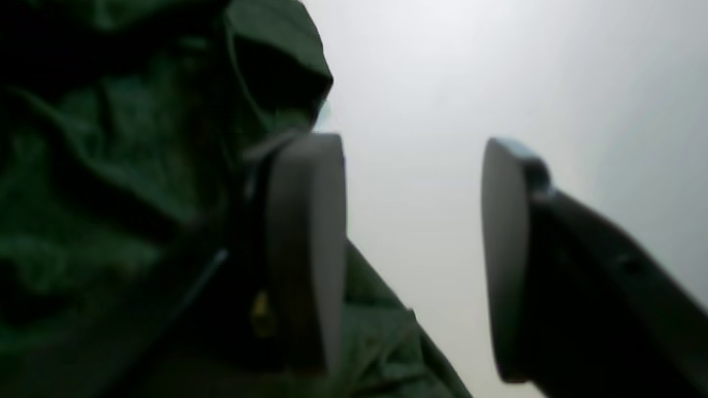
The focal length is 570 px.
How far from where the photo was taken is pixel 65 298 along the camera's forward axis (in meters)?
0.20

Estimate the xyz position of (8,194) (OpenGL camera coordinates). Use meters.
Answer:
(-0.113, 0.001, -0.199)

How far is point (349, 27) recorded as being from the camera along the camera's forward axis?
256mm

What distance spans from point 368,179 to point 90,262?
0.355ft

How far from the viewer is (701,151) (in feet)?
0.98

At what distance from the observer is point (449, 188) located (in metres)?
0.25

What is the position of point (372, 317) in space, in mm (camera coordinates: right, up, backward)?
(7, -44, -212)

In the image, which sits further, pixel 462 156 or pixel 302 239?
pixel 462 156

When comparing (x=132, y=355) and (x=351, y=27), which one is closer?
(x=132, y=355)

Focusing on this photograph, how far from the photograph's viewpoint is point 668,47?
0.31 meters

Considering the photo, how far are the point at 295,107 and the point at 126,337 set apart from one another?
0.570 ft

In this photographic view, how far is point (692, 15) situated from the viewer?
323 mm

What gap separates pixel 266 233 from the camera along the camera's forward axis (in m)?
0.09

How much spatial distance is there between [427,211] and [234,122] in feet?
0.29

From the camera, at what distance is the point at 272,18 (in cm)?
22.6

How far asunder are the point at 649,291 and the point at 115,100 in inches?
7.88

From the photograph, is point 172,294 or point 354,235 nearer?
point 172,294

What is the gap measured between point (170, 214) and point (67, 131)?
0.04 metres

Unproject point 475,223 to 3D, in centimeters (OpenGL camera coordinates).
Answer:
(5.5, -1.1, -25.1)

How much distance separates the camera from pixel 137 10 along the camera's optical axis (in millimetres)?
211

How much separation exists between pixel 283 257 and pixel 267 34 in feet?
0.50
